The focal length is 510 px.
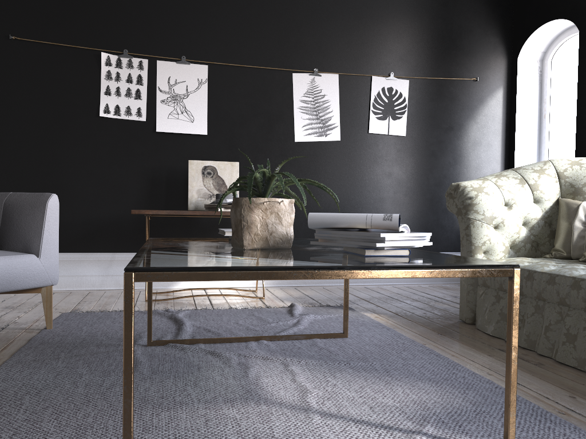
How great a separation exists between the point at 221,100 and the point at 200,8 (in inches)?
33.7

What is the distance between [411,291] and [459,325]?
57.9 inches

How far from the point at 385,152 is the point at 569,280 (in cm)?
288

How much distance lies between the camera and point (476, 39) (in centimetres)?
534

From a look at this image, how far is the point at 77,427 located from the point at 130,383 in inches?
22.1

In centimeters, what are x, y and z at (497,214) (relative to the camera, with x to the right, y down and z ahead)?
(134, -10, 333)

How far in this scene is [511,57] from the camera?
17.9 feet

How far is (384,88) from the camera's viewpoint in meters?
5.10

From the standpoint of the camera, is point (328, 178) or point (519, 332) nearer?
point (519, 332)

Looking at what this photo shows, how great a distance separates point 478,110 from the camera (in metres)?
5.37

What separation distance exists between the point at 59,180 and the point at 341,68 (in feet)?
9.27

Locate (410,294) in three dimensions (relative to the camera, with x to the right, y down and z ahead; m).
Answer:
(1.05, 0.58, 4.56)

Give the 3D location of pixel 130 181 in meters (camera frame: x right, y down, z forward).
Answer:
(-1.46, -0.43, 4.56)

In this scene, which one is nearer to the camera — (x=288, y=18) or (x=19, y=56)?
(x=19, y=56)

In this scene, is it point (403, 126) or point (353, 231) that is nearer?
point (353, 231)

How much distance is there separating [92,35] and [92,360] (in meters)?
3.24

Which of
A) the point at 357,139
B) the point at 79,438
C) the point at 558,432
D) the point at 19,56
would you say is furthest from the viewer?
the point at 357,139

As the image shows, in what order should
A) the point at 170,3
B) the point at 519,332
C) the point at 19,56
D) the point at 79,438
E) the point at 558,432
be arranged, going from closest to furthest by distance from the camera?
the point at 79,438 → the point at 558,432 → the point at 519,332 → the point at 19,56 → the point at 170,3

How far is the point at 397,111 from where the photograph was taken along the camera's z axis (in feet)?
16.9

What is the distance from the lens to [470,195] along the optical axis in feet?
11.0

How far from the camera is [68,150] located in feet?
14.5

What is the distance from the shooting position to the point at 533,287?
2.72m

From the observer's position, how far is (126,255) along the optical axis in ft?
15.0
